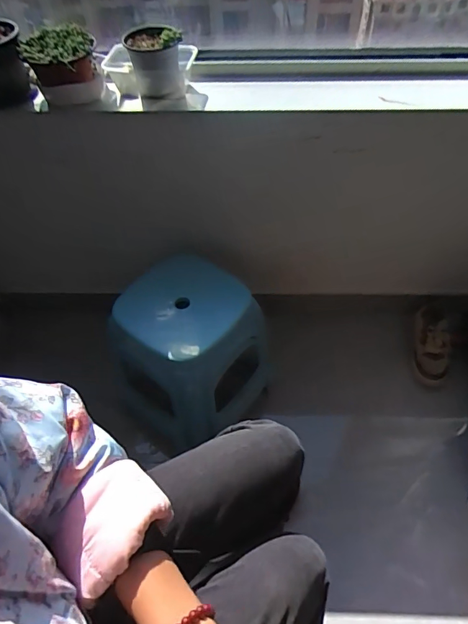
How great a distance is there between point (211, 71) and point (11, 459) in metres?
0.84

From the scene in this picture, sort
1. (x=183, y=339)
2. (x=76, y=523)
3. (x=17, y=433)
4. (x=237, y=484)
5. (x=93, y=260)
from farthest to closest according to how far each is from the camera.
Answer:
(x=93, y=260) → (x=183, y=339) → (x=237, y=484) → (x=76, y=523) → (x=17, y=433)

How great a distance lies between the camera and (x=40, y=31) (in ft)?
2.70

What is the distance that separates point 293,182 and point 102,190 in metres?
0.45

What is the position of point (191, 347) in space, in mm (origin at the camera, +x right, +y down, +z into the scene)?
(-80, 66, 828)

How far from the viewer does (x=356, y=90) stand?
842 mm

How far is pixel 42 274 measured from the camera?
48.21 inches

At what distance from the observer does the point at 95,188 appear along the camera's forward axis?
3.350 feet

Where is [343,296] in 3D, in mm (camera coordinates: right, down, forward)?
(310, -43, 1241)

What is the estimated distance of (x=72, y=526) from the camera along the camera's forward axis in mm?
355

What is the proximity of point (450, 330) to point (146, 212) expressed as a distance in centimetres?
83.1

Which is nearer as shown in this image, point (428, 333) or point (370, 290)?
point (428, 333)

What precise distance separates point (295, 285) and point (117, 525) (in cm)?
99.0

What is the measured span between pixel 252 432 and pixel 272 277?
72.8 cm

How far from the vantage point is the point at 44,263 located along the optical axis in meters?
1.20

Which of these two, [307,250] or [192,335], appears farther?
[307,250]

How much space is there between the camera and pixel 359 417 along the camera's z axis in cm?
118.9

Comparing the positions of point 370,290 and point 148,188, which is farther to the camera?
point 370,290

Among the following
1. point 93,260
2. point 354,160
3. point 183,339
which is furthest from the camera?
point 93,260

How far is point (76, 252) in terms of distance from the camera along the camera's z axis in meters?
1.18

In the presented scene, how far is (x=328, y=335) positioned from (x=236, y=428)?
659 millimetres

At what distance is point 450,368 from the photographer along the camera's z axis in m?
1.10

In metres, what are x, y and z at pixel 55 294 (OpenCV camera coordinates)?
(-0.511, -0.049, 1.259)
